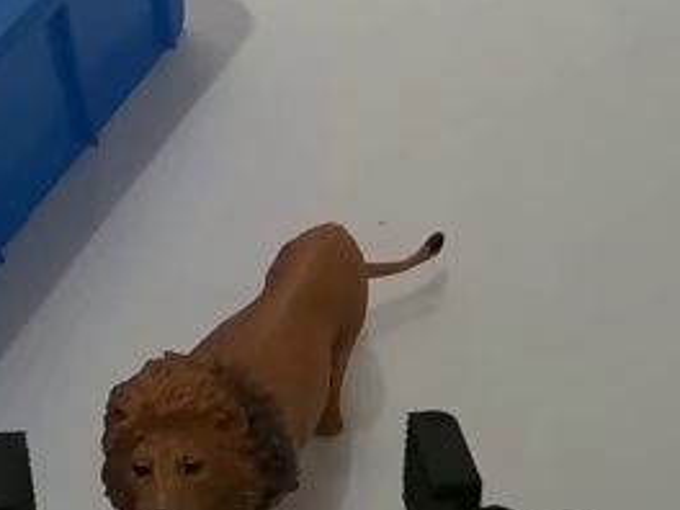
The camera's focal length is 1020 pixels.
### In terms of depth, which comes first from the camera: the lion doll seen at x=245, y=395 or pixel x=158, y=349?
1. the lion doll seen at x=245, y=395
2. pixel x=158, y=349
1

